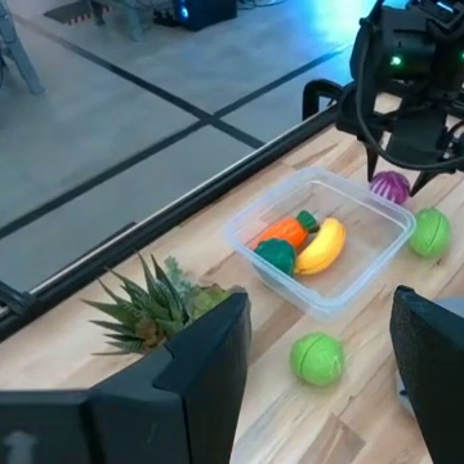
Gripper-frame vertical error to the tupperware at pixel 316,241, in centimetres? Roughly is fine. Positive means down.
12
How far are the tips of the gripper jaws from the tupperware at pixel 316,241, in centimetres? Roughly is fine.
39
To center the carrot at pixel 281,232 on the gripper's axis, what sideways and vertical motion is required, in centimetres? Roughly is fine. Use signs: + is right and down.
(-1, 11)
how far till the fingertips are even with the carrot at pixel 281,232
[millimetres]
382
